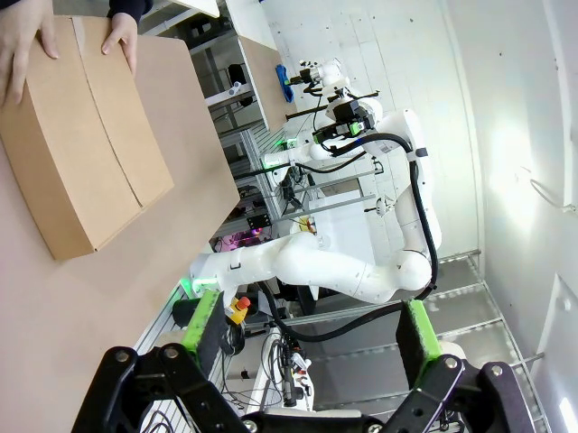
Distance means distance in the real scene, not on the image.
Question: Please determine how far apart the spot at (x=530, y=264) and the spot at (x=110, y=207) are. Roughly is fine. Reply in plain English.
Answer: The distance is about 3.0m.

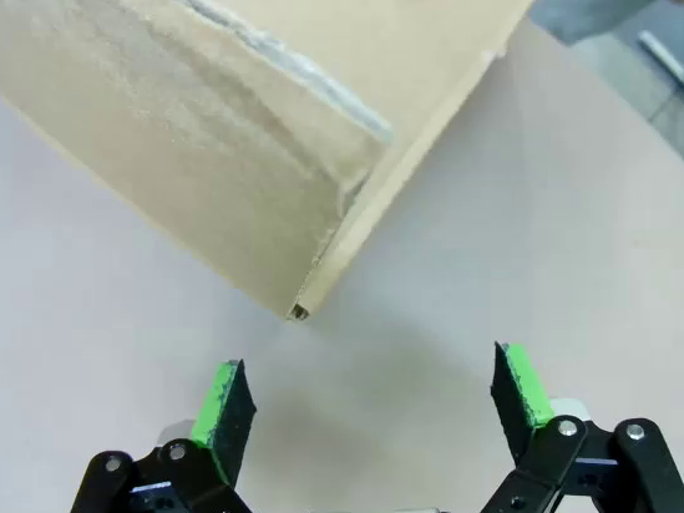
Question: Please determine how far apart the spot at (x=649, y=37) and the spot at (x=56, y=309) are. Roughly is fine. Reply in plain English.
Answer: The distance is about 1.9m.

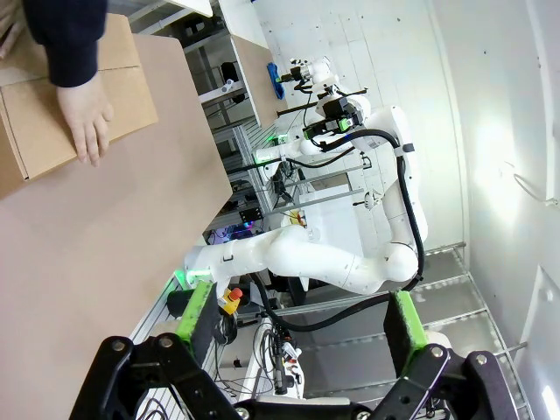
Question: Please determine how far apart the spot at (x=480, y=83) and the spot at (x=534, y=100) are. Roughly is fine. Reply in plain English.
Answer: The distance is about 0.8m.

